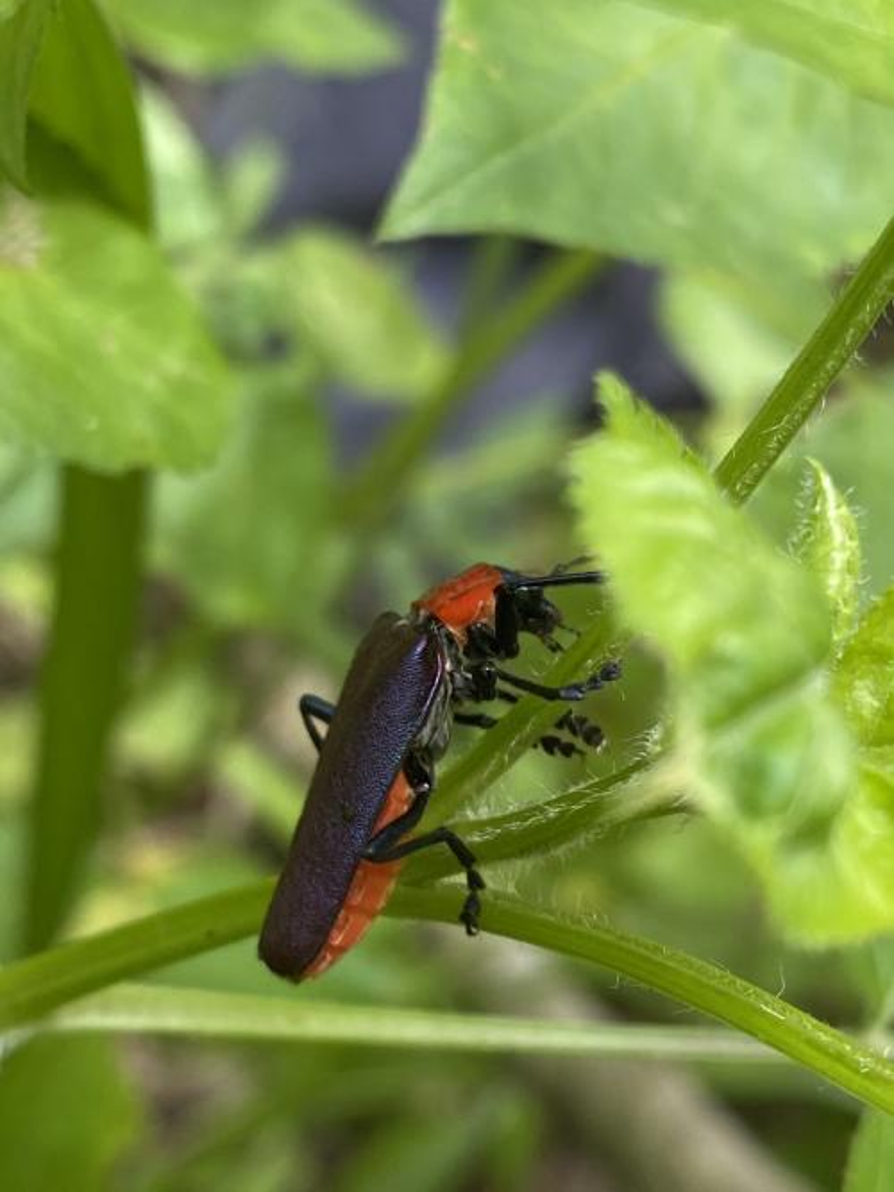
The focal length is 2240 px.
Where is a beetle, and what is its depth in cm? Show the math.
Position in the image: (403, 753)
Edges: (274, 971), (514, 574)
Size in the image = √((514 - 274)² + (971 - 574)²) = 464 px
True size ≈ 1.7 cm
Depth = focal length × true size / size in the image = 2240 × 1.7 / 464 = 8.2 cm
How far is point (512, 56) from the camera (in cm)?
8.6
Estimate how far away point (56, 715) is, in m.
0.106
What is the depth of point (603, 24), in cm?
9.0
